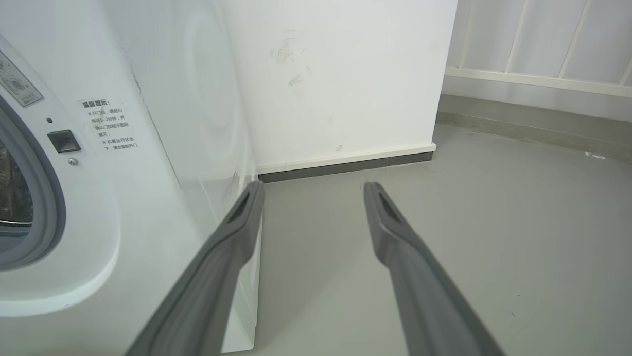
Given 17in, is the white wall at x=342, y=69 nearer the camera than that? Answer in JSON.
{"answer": false}

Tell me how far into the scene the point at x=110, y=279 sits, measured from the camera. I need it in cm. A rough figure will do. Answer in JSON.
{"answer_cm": 33}

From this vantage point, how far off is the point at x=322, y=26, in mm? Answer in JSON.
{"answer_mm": 728}

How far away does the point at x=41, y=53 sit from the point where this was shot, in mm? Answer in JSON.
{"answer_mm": 180}

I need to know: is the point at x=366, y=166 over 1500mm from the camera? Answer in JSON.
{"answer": false}

